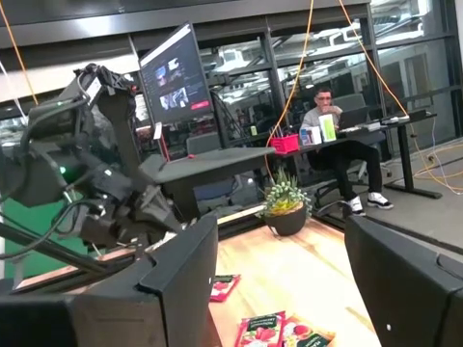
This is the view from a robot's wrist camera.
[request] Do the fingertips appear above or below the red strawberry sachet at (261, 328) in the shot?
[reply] above
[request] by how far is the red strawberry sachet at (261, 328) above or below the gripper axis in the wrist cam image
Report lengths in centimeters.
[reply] 27.4 down
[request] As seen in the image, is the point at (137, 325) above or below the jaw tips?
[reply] below
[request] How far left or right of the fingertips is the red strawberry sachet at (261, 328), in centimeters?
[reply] 0.5 to the left
